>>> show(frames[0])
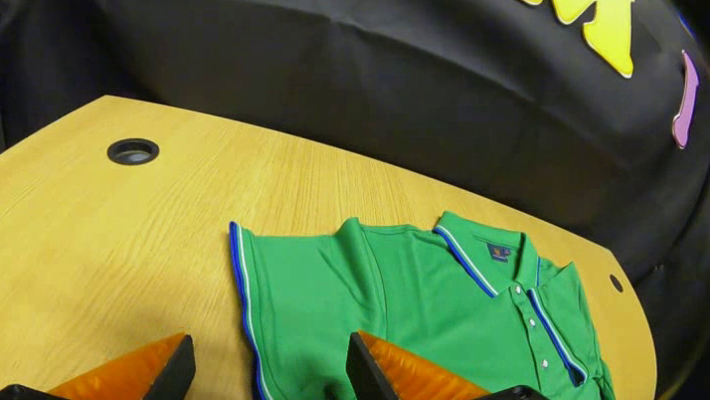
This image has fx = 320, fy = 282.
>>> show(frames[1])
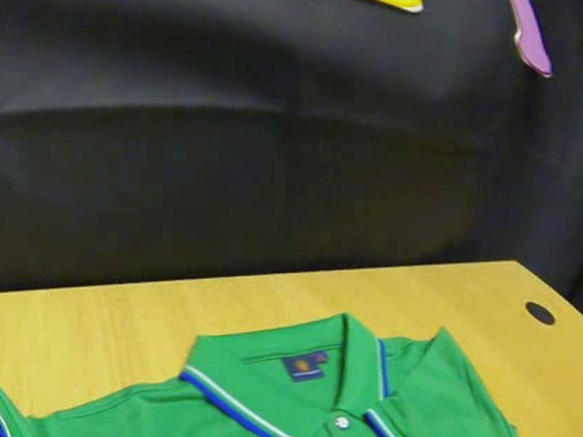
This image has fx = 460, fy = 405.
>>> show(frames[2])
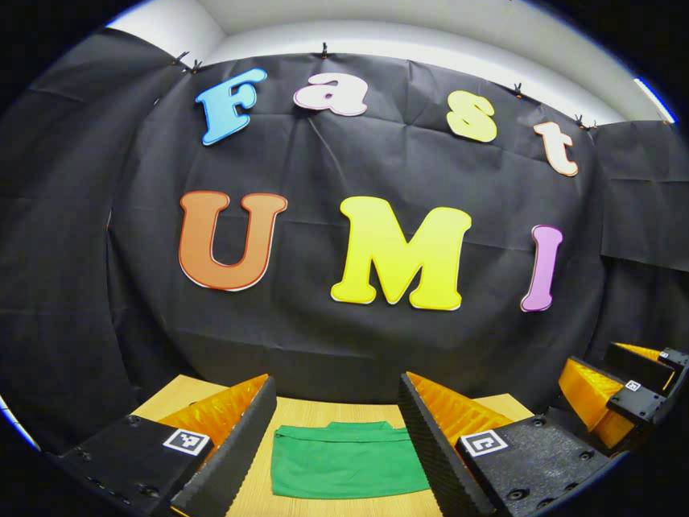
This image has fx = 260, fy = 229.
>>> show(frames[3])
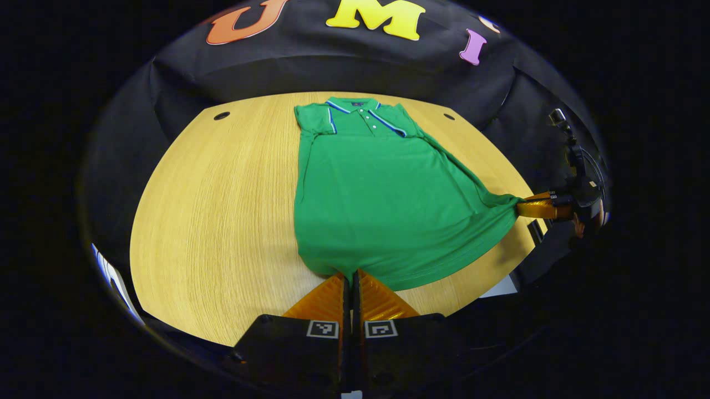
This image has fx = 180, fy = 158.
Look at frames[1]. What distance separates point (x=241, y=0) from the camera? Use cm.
36.8 centimeters
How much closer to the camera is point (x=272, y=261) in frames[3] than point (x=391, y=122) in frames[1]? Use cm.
30.3 centimeters
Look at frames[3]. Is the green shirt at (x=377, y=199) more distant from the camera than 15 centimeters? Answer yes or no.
yes
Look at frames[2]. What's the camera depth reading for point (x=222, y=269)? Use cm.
61.9 centimeters
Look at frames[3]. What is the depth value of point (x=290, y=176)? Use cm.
27.2 centimeters
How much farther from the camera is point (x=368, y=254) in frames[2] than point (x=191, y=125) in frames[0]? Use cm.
28.2 centimeters
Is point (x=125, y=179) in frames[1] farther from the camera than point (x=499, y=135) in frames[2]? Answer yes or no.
no
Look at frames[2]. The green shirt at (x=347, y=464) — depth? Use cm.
36.8 centimeters
